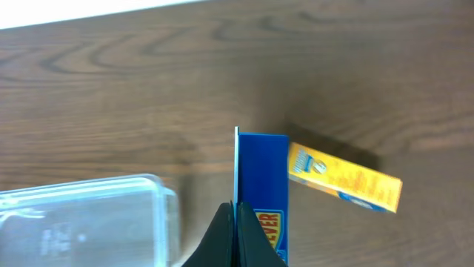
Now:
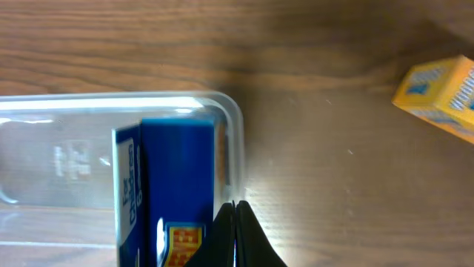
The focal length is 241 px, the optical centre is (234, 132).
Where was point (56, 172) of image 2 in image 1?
[41, 252]
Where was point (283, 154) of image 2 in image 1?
[211, 218]
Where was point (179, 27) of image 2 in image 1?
[142, 140]
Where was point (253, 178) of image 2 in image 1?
[191, 239]
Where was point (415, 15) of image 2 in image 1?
[283, 121]
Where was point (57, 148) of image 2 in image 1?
[46, 231]
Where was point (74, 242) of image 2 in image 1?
out of view
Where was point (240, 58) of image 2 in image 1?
[180, 156]
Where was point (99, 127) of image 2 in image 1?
[81, 211]
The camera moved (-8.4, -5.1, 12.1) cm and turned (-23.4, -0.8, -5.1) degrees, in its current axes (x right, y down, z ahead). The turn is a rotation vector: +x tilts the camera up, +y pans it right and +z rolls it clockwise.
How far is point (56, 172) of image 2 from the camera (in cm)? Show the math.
Same point in image 1: (41, 252)
Lens distortion: small
Corrected for the turn = (41, 252) rotated by (23.4, 0.8, 5.1) degrees = (59, 129)
Shift in y = 129 − 172 = -43 px
Pixels from centre = 129 − 132 = -3 px
Depth = (focal length × move down − pixels from centre × move ahead) / shift = (241 × (-5.1) − (-3) × 12.1) / (-43) = (-1229.1 − (-36.3)) / (-43) = -1192.8 / (-43) = 27.7 cm
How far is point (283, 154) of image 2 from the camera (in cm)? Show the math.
Same point in image 1: (211, 218)
Lens distortion: small
Corrected for the turn = (211, 218) rotated by (23.4, 0.8, 5.1) degrees = (213, 114)
Shift in x = 213 − 283 = -70 px
Pixels from centre = 213 − 234 = -21 px
Depth = (focal length × move right − pixels from centre × move ahead) / shift = (241 × (-8.4) − (-21) × 12.1) / (-70) = (-2024.4 − (-254.1)) / (-70) = -1770.3 / (-70) = 25.3 cm
